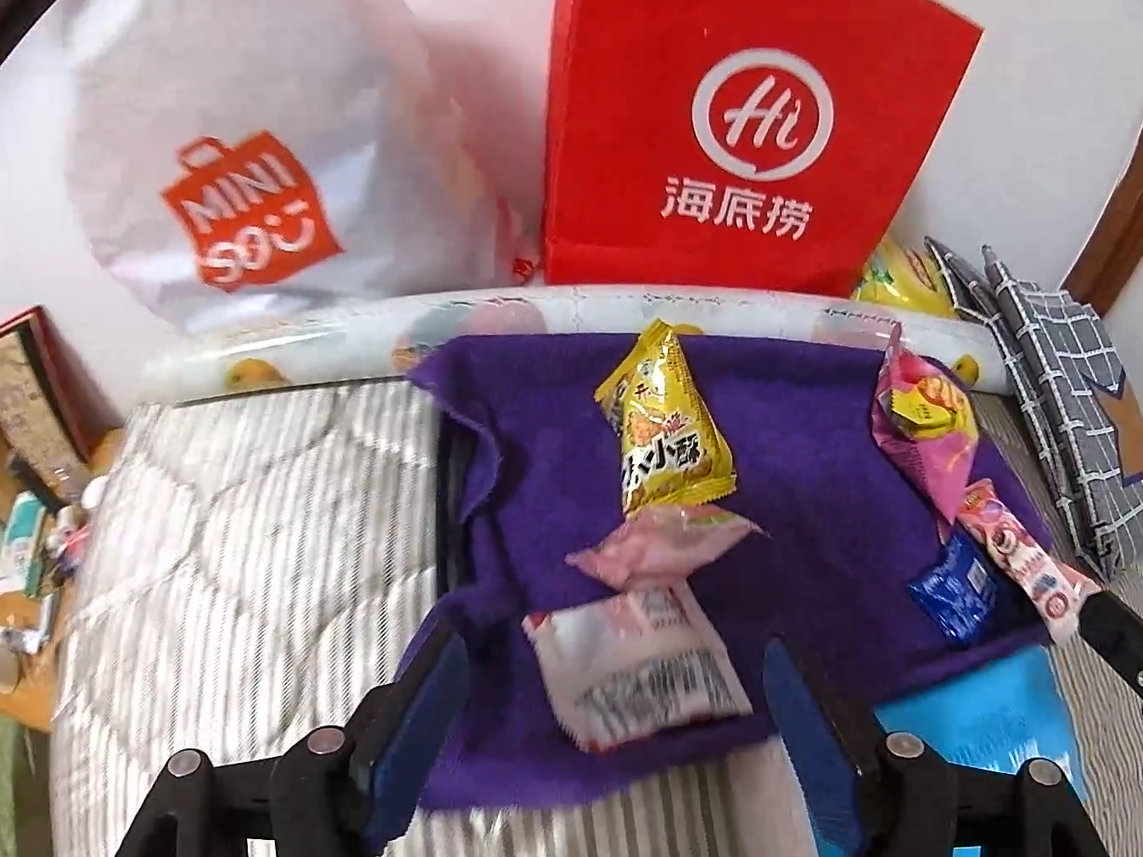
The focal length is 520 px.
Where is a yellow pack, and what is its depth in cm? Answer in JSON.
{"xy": [665, 435], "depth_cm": 22.6}
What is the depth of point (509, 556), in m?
0.224
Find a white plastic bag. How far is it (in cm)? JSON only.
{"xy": [249, 147], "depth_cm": 15.3}
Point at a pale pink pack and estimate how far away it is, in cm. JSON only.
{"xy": [657, 541], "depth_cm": 19.5}
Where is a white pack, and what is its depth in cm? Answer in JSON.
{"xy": [640, 673], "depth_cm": 17.9}
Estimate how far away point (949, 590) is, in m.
0.233
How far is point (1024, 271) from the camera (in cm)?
45.7
